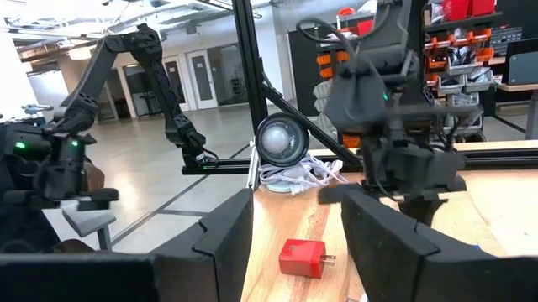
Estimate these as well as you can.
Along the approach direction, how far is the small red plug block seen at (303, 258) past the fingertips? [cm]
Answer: 18.8
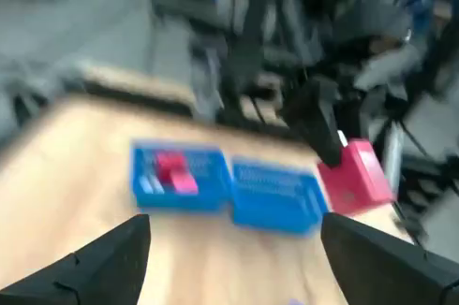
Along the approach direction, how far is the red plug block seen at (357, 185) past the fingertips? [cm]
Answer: 13.5
